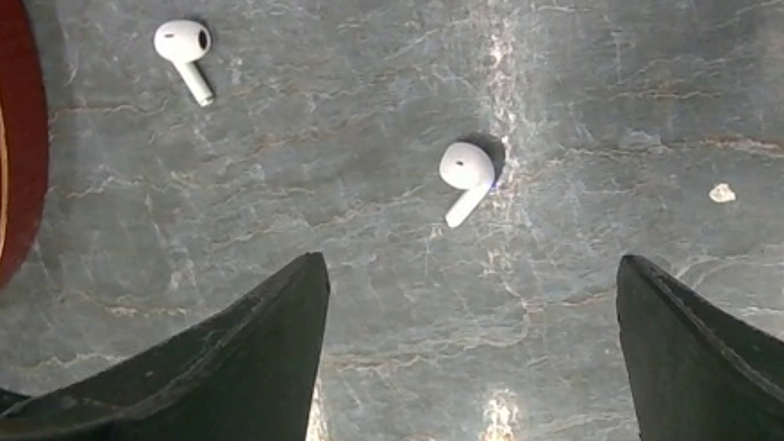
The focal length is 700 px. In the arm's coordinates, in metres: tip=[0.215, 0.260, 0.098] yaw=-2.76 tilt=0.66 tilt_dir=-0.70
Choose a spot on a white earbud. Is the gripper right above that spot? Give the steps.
White earbud: at (467, 166)
Where the gripper would land: (562, 163)
Gap right in the picture ~ -0.030 m
Gap up in the picture ~ -0.001 m
Picture right, in the arm's axes = (cos(yaw), sin(yaw)) = (cos(-2.76), sin(-2.76)) = (-0.928, -0.372)
Picture up, in the arm's axes = (-sin(yaw), cos(yaw)) = (0.372, -0.928)
Move = gap right * picture right + gap up * picture up = -0.030 * (-0.928, -0.372) + (-0.001) * (0.372, -0.928) = (0.027, 0.012) m
Goal = tip + move = (0.215, 0.260) + (0.027, 0.012) = (0.242, 0.272) m
Distance to move = sqrt(0.027**2 + 0.012**2) = 0.030 m
Lined up (within 0.02 m)? 0.030 >= 0.02, so no
